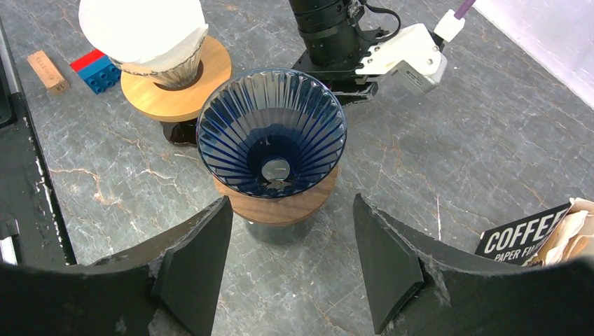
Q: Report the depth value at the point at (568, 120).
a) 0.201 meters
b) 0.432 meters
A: b) 0.432 meters
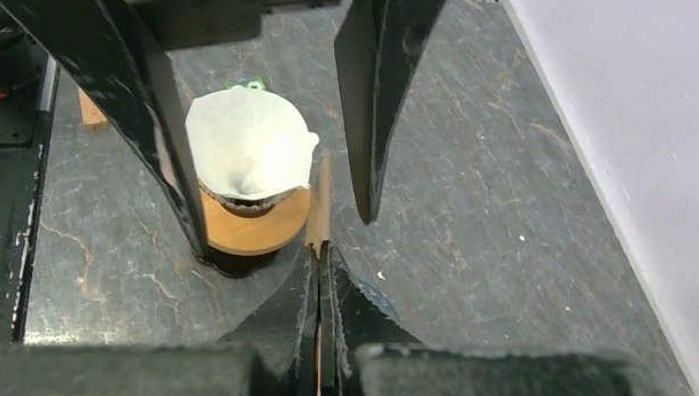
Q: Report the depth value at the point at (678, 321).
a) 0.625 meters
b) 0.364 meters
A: a) 0.625 meters
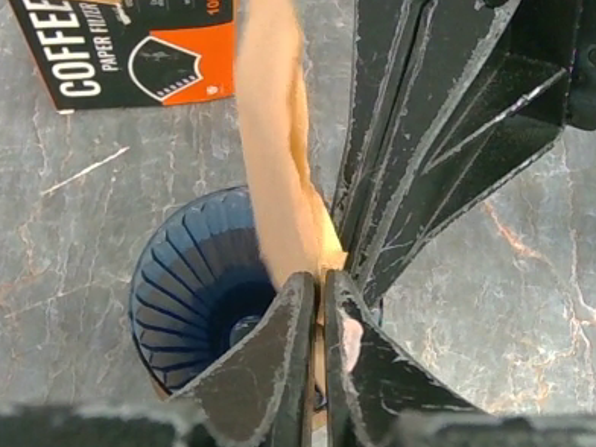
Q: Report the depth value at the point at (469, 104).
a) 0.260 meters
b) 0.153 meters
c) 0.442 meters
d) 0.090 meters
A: b) 0.153 meters
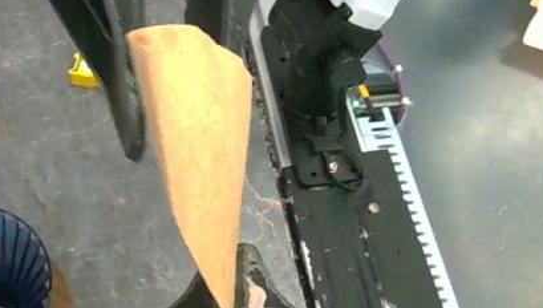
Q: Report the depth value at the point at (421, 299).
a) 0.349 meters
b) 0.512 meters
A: b) 0.512 meters
